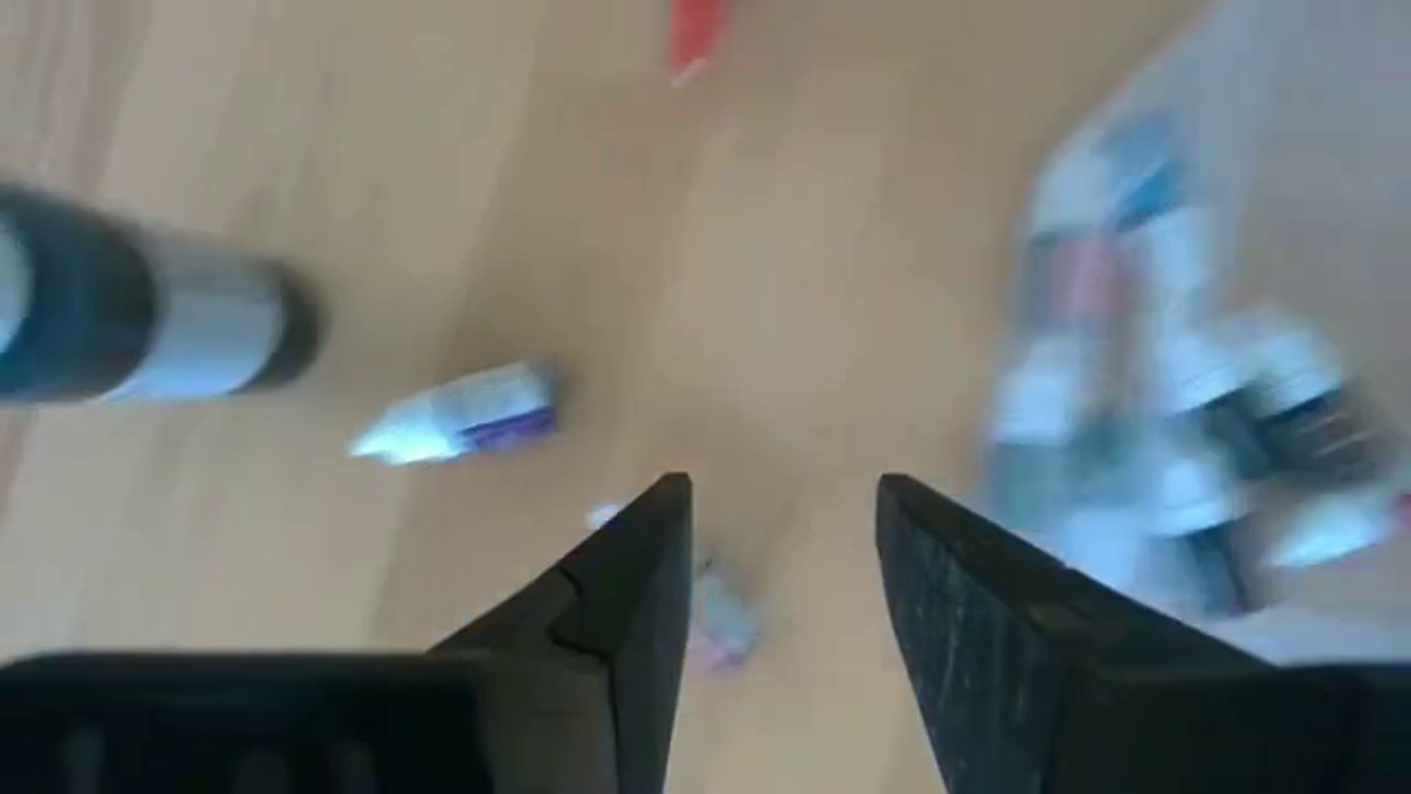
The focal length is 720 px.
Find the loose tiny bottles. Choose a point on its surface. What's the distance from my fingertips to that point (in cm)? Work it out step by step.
Where the fingertips would meet: at (773, 521), depth ≈ 10.9 cm
Loose tiny bottles: at (466, 415), depth ≈ 16.1 cm
Forward = object depth − fingertip depth = 16.1 − 10.9 = 5.2 cm
Right of the fingertips ≈ -6.4 cm
Down from the fingertips ≈ -1.5 cm
Total distance = √(forward² + right² + down²) = √(5.2² + (-6.4)² + (-1.5)²) = 8.4 cm
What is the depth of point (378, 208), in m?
0.175
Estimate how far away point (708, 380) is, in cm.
18.2
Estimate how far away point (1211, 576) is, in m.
0.176
